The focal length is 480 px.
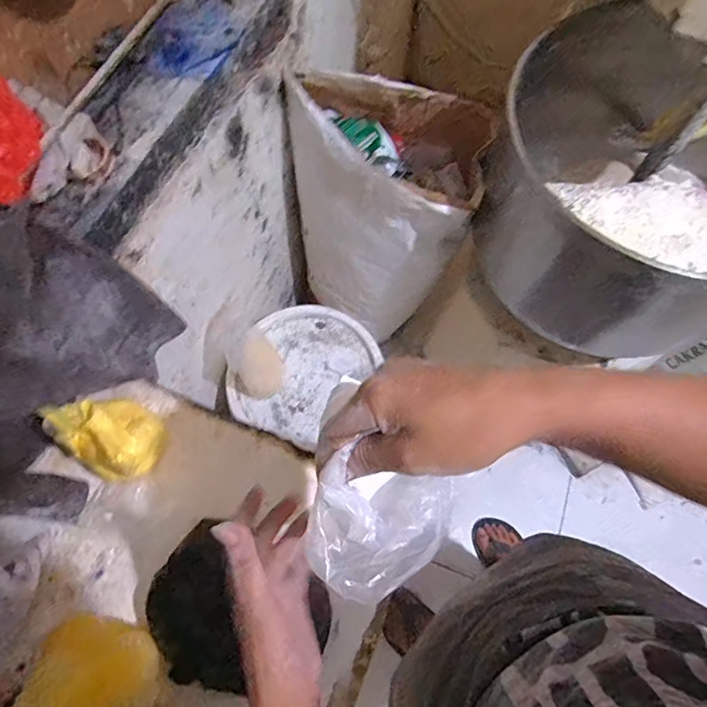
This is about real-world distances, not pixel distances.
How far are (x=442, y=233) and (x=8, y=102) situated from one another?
57.9cm

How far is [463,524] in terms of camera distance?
1.166m

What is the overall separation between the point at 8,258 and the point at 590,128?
93.7cm

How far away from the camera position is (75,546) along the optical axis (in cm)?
48.7

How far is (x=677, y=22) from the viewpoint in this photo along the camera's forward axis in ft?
1.709

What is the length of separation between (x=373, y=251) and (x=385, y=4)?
2.279 ft

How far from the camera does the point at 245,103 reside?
703 mm

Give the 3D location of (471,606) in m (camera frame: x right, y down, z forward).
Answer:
(0.144, 0.308, 0.579)

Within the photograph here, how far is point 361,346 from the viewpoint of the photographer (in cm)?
96.1

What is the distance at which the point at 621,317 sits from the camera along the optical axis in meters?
0.648

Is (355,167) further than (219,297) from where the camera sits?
No

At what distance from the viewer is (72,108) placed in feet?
1.716

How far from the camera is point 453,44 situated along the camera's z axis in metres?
1.333

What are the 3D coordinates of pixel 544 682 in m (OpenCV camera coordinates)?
(0.118, 0.203, 0.294)

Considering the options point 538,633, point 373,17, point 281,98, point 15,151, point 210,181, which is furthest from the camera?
point 373,17

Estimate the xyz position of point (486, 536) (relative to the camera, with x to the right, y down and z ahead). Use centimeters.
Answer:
(31.8, 43.8, 114.0)

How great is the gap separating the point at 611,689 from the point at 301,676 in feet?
0.604

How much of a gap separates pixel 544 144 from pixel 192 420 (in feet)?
2.684

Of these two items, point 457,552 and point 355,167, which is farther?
point 457,552

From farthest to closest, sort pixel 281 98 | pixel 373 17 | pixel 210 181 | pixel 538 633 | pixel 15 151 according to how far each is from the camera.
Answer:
pixel 373 17 > pixel 281 98 > pixel 210 181 > pixel 15 151 > pixel 538 633

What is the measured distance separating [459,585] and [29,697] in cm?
94.1

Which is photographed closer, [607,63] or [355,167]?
[355,167]

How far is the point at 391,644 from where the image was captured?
41.49 inches
